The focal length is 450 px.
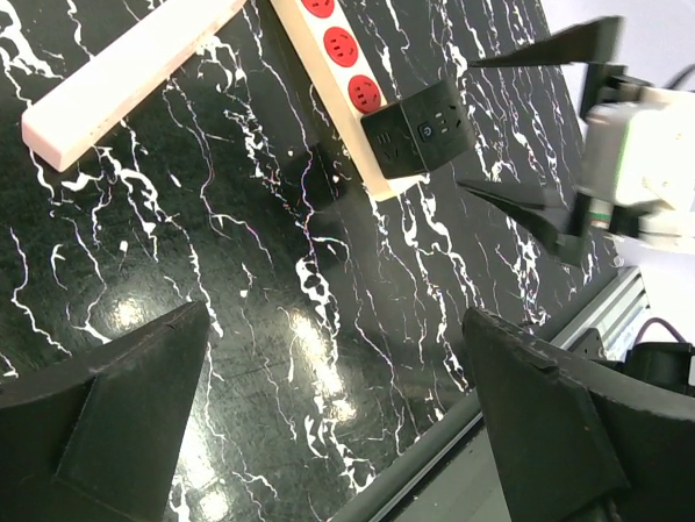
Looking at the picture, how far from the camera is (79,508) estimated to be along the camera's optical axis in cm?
7.8

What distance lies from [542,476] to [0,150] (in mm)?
316

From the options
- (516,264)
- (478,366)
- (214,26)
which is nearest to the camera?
(478,366)

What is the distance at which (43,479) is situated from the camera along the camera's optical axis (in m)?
0.067

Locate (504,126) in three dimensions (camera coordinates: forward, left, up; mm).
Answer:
(588, -205, 176)

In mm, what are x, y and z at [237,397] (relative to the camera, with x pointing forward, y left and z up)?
(331, 80, -99)

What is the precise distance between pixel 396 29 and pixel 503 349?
1.505 feet

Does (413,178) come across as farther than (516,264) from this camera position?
No

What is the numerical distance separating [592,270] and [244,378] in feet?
1.877

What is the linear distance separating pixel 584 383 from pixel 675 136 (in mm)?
162

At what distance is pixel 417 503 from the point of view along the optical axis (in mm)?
420

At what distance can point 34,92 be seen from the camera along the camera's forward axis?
0.275 meters

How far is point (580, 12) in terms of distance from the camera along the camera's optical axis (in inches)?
27.50

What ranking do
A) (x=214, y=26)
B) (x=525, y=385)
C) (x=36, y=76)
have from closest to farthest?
(x=525, y=385)
(x=36, y=76)
(x=214, y=26)

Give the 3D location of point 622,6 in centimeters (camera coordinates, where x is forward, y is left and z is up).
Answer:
(66.2, -40.5, 37.5)

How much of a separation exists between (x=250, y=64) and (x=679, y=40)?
0.625m

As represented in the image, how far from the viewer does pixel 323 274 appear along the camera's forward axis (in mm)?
389

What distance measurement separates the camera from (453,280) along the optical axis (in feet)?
1.607

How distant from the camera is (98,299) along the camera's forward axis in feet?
0.928

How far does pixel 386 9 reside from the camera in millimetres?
479

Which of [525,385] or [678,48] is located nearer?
[525,385]

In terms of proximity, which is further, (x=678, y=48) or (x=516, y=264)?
(x=678, y=48)

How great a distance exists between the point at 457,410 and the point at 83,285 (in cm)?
36.7
